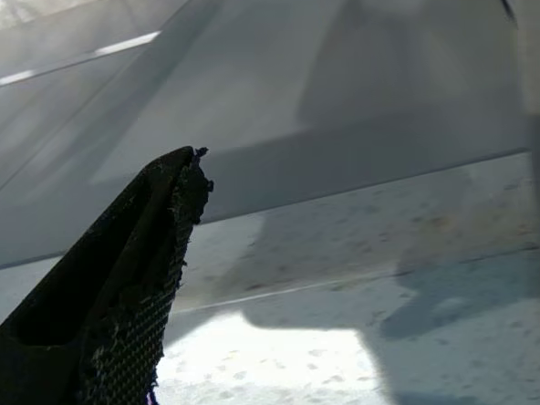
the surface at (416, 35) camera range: 14.0 inches
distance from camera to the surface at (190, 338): 6.9 inches
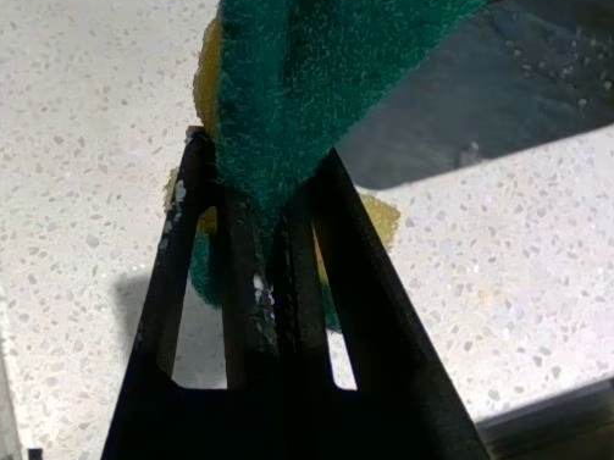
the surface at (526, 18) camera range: 27.5 inches
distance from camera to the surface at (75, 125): 14.1 inches
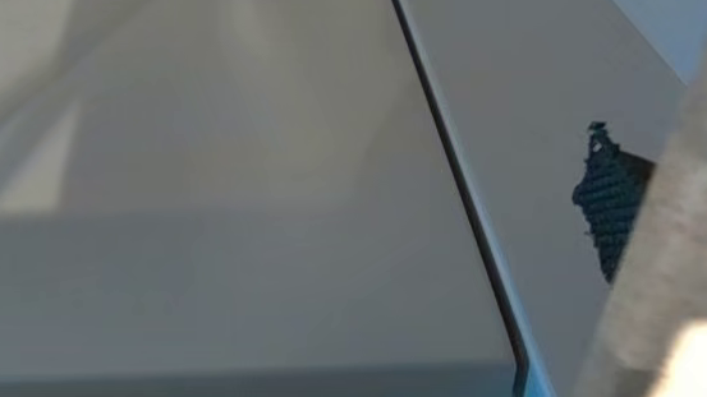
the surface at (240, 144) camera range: 10.0 inches
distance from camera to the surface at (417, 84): 11.2 inches
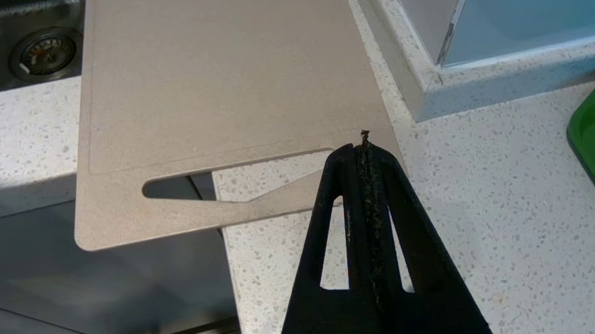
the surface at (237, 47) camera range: 15.2 inches
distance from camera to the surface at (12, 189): 13.5 inches
